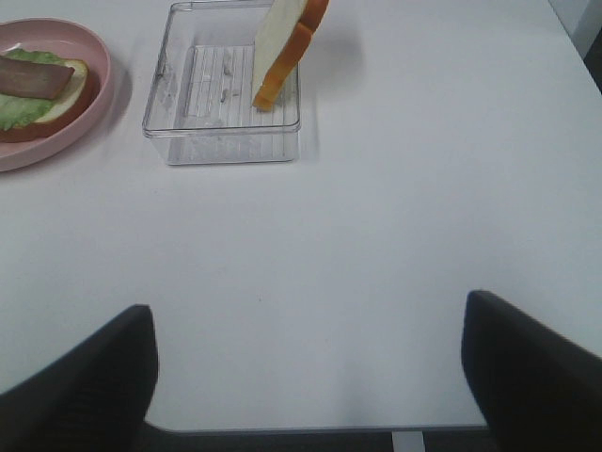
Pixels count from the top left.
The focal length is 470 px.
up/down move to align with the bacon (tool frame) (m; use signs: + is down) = -0.026
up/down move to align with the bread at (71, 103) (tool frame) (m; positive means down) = -0.006
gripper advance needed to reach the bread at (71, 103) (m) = 0.356
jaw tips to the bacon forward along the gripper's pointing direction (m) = 0.369
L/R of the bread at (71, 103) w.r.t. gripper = left
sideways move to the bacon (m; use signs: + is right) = -0.255
